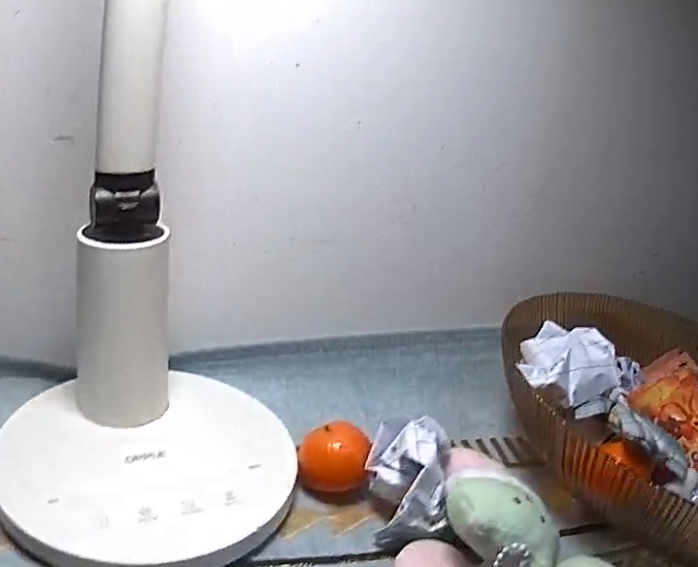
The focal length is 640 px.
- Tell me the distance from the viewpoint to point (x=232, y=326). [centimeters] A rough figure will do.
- Approximately 40 centimeters.
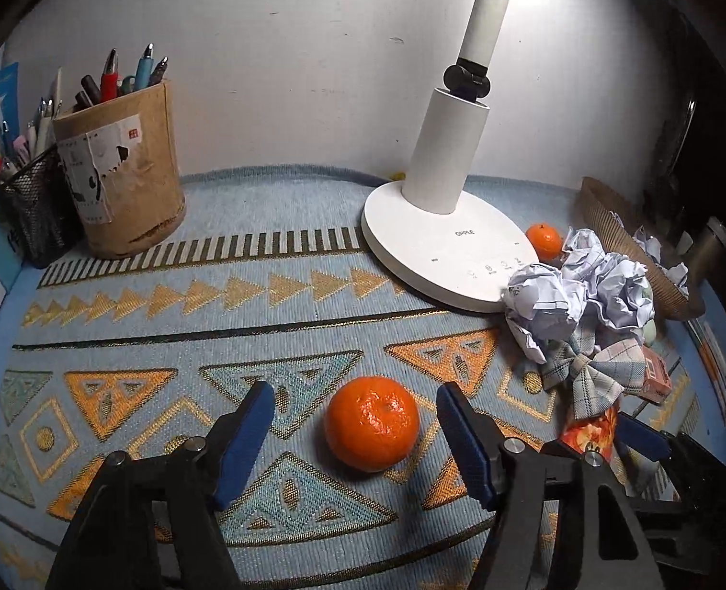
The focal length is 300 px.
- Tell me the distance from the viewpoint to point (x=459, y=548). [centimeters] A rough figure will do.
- Approximately 9 centimeters.
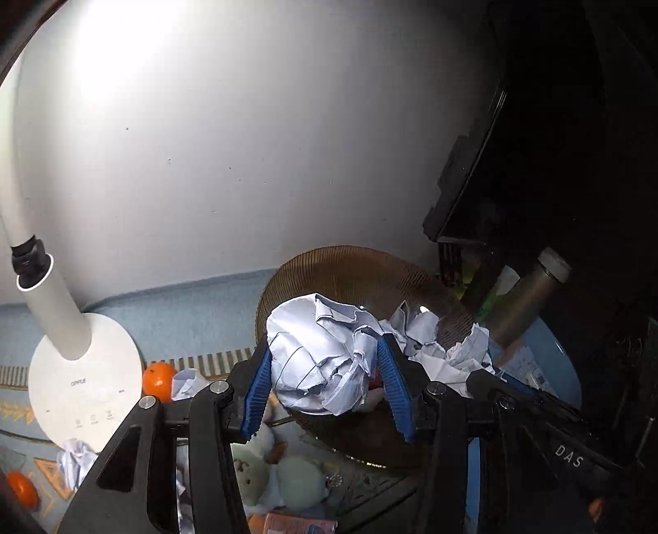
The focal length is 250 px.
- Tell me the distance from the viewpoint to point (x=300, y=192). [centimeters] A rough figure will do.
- Approximately 25 centimeters.
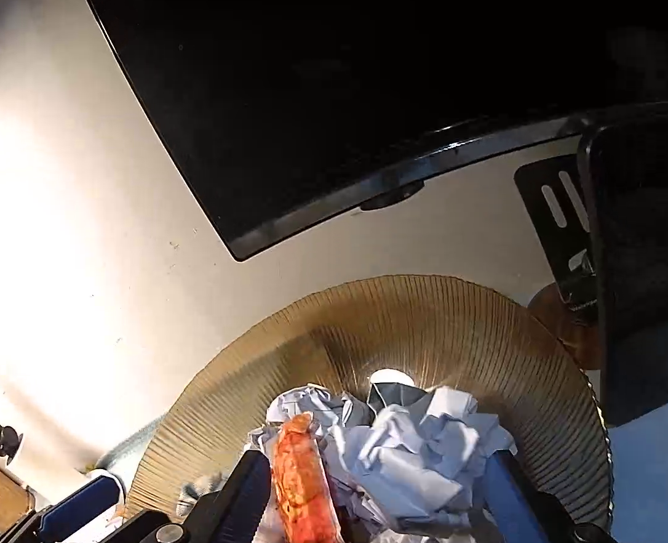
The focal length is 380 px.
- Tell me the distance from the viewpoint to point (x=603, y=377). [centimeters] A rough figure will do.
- Approximately 15 centimeters.
